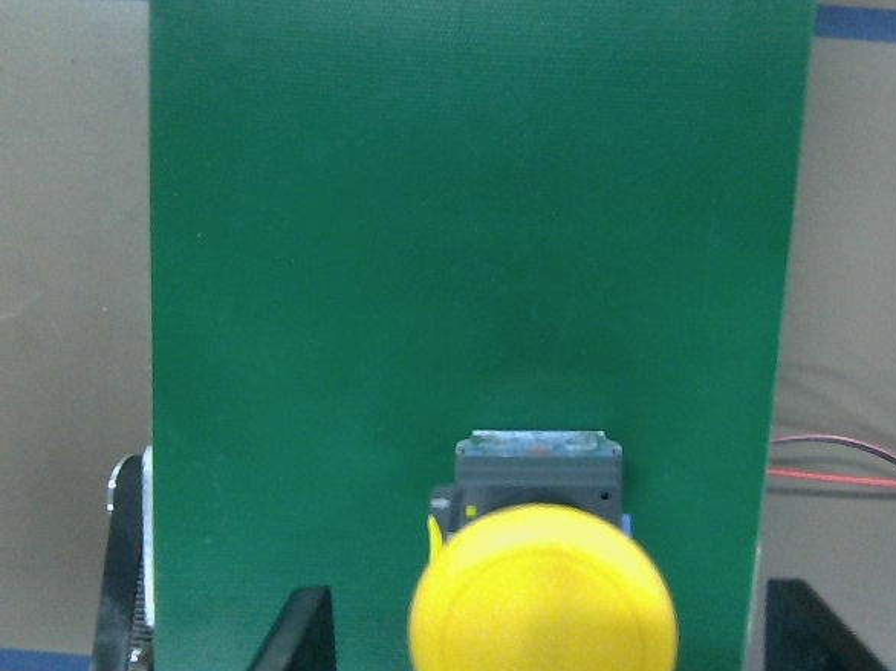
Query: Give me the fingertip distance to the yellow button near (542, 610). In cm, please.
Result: about 3.3 cm
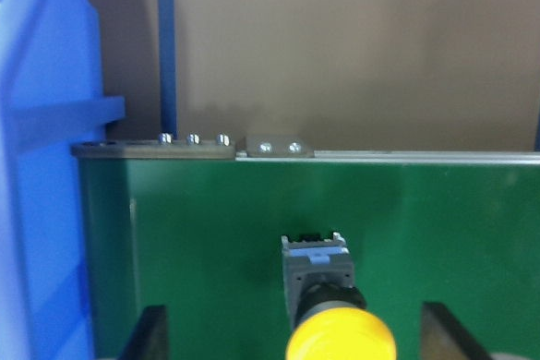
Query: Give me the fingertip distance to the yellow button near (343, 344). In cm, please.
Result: about 2.2 cm
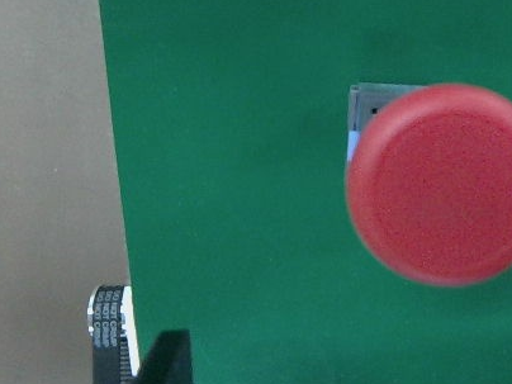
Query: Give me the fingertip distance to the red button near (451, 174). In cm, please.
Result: about 5.3 cm
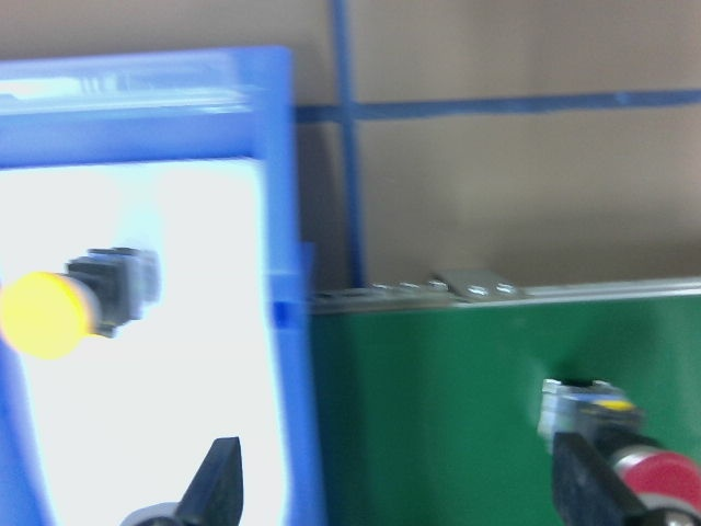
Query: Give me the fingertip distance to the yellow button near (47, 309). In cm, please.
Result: about 15.4 cm
